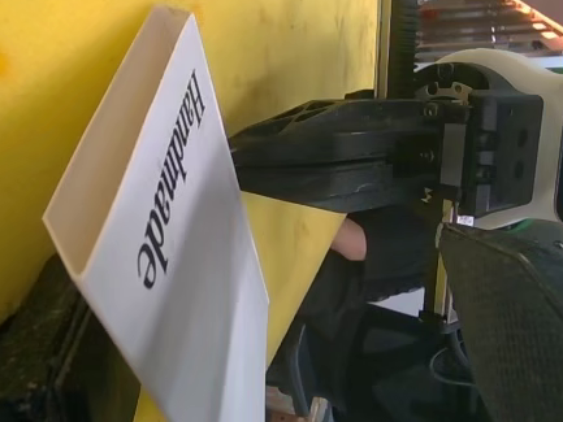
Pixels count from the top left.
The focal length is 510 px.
<question>Has the point at (228, 387) got more than 1.7 in of space between it and the camera? Write 1 for yes and 0 for no.</question>
<answer>1</answer>
<question>Which is at less depth: the point at (194, 295) or the point at (238, 92)?</question>
<answer>the point at (194, 295)</answer>
<question>Tell me which of the point at (13, 20) and the point at (238, 61) sits nearer to the lens.</question>
<answer>the point at (13, 20)</answer>
<question>Is the point at (161, 199) or the point at (445, 249) the nearer one?</question>
<answer>the point at (161, 199)</answer>
<question>distance from the point at (228, 387) to the point at (445, 249) (inches)? Roughly is fine.</question>
<answer>2 in</answer>
